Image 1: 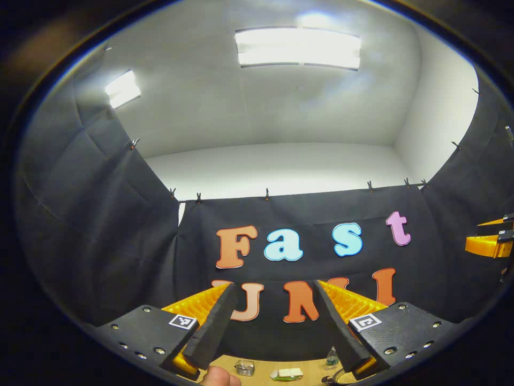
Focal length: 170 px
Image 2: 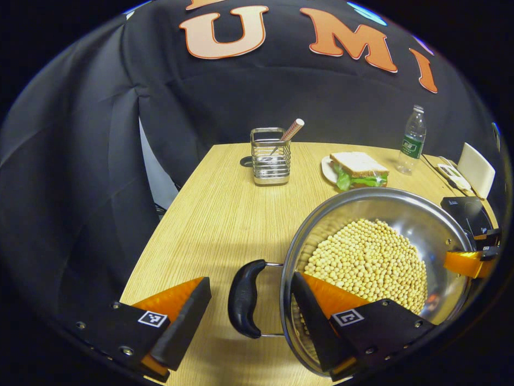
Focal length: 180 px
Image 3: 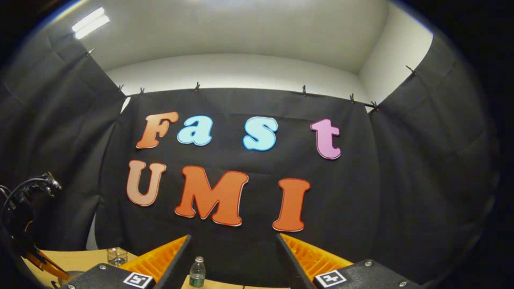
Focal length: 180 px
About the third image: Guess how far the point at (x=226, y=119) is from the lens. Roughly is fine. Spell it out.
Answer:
ninety-six centimetres
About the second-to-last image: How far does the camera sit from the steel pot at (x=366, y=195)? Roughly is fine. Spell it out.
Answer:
eighteen centimetres
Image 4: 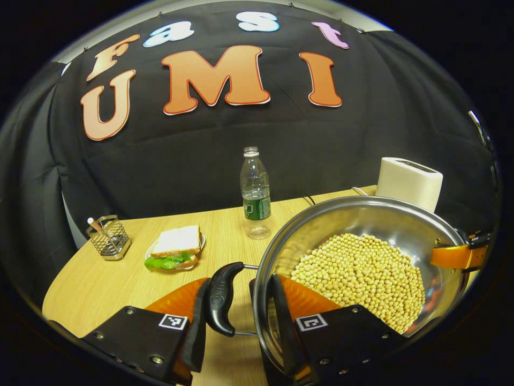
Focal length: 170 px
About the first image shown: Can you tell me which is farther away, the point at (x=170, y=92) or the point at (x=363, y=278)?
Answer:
the point at (x=170, y=92)
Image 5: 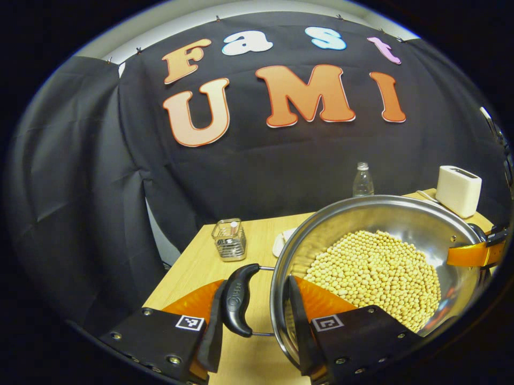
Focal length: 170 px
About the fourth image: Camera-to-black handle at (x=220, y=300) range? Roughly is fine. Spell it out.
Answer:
nine centimetres
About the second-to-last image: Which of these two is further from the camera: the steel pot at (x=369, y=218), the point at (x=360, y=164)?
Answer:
the point at (x=360, y=164)
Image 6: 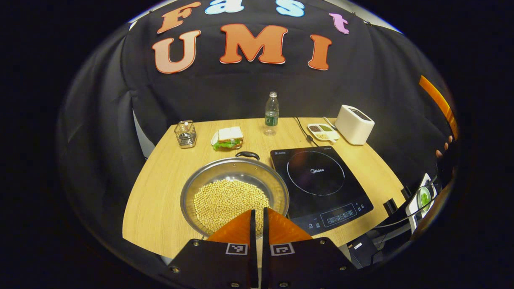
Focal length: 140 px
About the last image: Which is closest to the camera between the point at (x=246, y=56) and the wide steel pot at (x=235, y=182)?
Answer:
the wide steel pot at (x=235, y=182)
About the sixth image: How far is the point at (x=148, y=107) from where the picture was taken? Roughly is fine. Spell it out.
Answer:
sixty-one centimetres
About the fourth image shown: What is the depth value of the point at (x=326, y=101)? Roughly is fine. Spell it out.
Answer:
forty-nine centimetres
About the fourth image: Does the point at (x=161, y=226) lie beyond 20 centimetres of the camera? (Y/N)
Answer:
Y
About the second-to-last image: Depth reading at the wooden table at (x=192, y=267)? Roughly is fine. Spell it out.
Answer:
thirty-seven centimetres
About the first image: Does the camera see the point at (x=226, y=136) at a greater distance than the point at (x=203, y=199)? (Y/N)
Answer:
Y
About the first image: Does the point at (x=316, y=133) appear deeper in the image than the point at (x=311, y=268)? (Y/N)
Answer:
Y
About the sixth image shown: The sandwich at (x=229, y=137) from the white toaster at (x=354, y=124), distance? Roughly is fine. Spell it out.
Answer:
fifty-five centimetres
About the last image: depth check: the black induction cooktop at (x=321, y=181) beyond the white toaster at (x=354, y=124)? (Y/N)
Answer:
N
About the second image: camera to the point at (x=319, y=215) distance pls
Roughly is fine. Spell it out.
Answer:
sixteen centimetres
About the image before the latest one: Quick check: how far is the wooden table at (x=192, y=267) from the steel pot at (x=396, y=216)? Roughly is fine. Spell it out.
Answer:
forty-four centimetres
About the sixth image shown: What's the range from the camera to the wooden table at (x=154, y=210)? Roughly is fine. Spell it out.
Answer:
twenty-five centimetres
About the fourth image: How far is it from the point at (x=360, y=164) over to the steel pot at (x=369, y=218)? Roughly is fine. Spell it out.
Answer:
fifty-four centimetres
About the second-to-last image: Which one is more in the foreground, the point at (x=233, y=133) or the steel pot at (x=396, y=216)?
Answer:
the steel pot at (x=396, y=216)
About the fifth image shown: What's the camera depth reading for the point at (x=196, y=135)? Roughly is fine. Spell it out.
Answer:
sixty-two centimetres
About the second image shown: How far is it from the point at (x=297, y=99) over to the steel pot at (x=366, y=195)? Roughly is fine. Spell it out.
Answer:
forty-five centimetres
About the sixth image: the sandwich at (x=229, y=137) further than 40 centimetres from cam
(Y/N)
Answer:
Y
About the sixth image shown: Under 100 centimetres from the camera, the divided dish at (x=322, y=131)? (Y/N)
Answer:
Y
